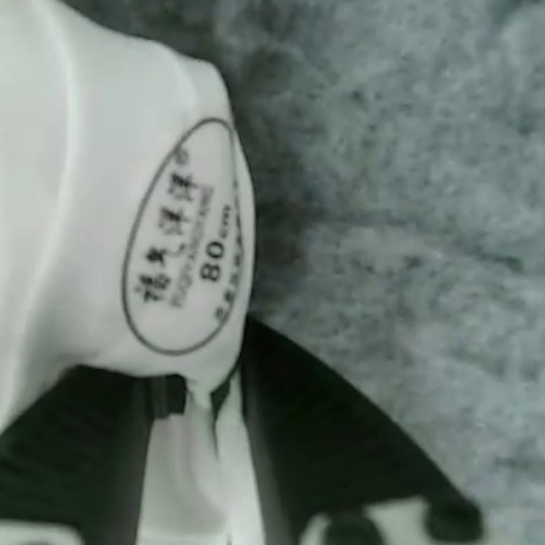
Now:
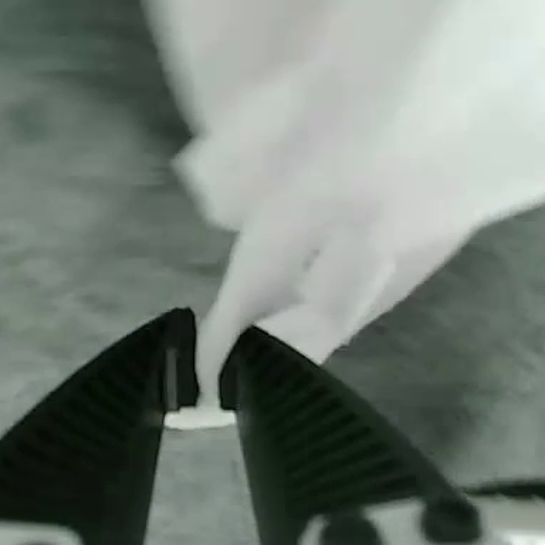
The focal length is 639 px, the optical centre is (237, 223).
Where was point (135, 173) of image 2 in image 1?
out of view
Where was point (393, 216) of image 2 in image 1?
out of view
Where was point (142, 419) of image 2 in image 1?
on the gripper
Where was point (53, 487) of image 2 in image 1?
on the gripper
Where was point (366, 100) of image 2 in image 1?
out of view
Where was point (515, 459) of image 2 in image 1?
out of view
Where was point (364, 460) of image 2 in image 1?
on the gripper
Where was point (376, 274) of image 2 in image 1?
out of view
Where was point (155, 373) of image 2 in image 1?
on the gripper
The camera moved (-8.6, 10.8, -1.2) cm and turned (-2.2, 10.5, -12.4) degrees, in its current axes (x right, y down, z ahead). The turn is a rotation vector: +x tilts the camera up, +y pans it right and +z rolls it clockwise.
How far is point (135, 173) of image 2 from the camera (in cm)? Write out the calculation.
Same point in image 1: out of view, so can't triangulate
Depth ≈ 16.5 cm
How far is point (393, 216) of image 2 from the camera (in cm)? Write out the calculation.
Same point in image 1: out of view, so can't triangulate
Depth ≈ 17.0 cm
